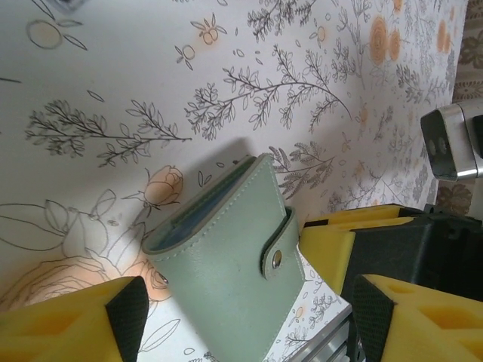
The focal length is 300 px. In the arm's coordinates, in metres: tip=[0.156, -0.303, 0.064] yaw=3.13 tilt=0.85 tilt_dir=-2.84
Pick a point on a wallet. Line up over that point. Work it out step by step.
Wallet: pixel (223, 253)
Spot straight below the gripper: (190, 259)
Offset right in the image ≈ 0.017 m
Offset up in the image ≈ -0.004 m
Image right, in the arm's axes = (cos(yaw), sin(yaw)) = (cos(3.13), sin(3.13)) = (-1.000, 0.012)
Image up, in the arm's axes = (-sin(yaw), cos(yaw)) = (-0.012, -1.000)
Move = offset right · image right + offset up · image up = 0.017 · (-1.000, 0.012) + (-0.004) · (-0.012, -1.000) = (-0.017, 0.004) m
Goal = tip + move = (0.156, -0.303) + (-0.017, 0.004) = (0.139, -0.299) m
Distance to move = √((-0.017)² + 0.004²) = 0.017 m
Lined up before the move (within 0.02 m)? 0.017 < 0.02, so yes
